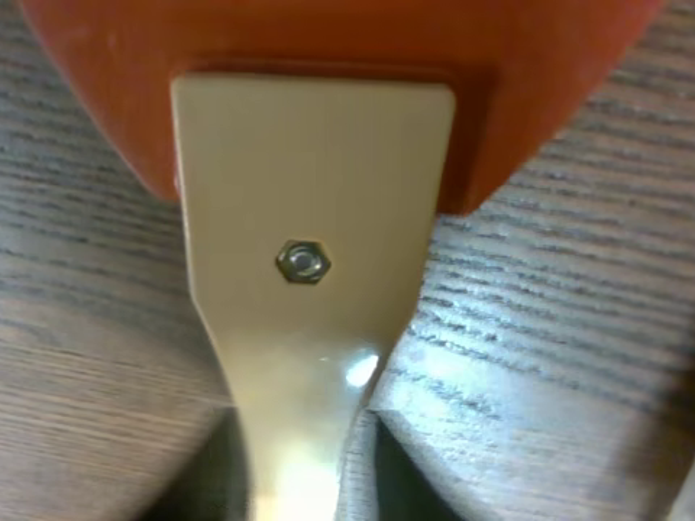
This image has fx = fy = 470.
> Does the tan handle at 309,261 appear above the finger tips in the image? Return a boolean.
true
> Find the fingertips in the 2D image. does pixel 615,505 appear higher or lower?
lower
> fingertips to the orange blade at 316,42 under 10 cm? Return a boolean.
true
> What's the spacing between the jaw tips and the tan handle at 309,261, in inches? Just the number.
1.9
